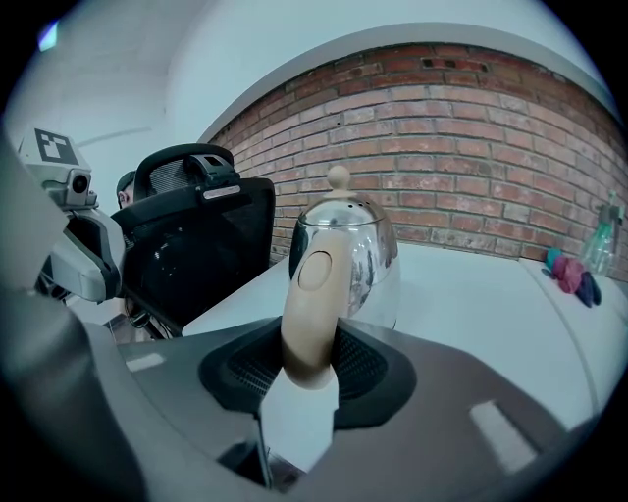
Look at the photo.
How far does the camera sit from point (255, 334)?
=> Point (255, 334) sits about 6.8 centimeters away.
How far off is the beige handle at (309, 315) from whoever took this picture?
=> About 7.6 centimeters from the camera.
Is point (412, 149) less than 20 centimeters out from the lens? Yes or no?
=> No.
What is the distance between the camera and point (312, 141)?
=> Approximately 53.6 centimeters.
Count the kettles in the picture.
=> There is one kettle.
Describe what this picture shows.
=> A gripper's wide-angle camera view shows a shiny metal kettle with a beige handle on a white table, with a black mesh-backed chair to the left, a brick wall behind, and a clear bottle and some colorful items at the right.
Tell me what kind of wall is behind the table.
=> It is a red brick wall with a plain, pale section above it.
